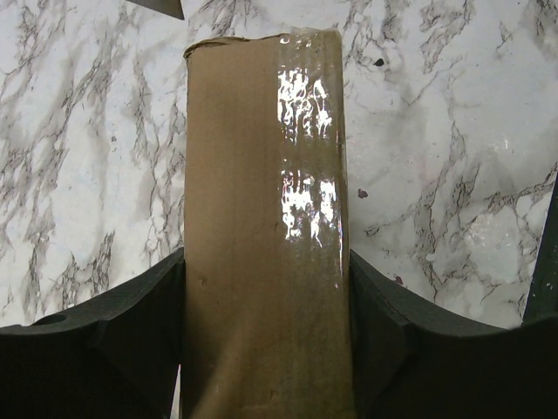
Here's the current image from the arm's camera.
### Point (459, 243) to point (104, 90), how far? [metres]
approximately 0.404 m

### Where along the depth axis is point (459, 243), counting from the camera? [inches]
approximately 10.8 in

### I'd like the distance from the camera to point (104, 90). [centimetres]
approximately 39.2 cm

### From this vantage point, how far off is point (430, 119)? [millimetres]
approximately 294 mm

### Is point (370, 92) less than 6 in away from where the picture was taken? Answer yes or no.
no

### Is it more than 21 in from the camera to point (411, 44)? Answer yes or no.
no

